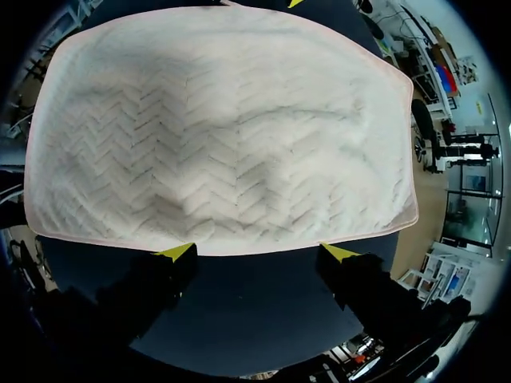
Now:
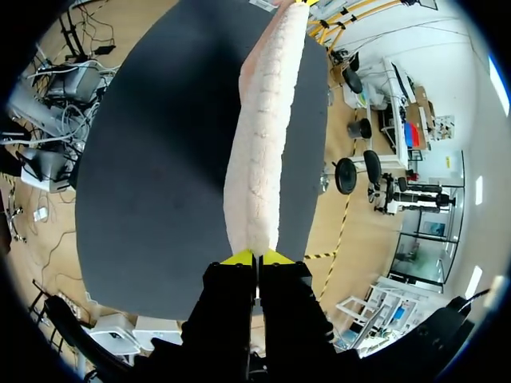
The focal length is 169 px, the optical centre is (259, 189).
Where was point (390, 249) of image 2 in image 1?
[441, 210]
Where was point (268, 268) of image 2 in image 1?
on the gripper
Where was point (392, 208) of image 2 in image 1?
[441, 165]
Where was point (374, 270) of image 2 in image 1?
[428, 236]
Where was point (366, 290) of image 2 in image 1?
[423, 260]
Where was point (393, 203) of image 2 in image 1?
[441, 159]
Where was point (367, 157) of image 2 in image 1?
[415, 109]
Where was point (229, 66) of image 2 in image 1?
out of view
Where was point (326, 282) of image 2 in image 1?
hidden
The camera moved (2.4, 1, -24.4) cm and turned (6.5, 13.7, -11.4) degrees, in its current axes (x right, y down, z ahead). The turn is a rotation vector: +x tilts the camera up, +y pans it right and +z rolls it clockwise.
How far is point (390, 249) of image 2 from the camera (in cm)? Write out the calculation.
Match in image 1: (441, 210)
Lens distortion: too large to triangulate
Depth by eye ≈ 286.2 cm
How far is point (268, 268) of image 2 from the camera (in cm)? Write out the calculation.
Match in image 1: it moves with the camera, so can't triangulate
Depth by eye ≈ 8.3 cm
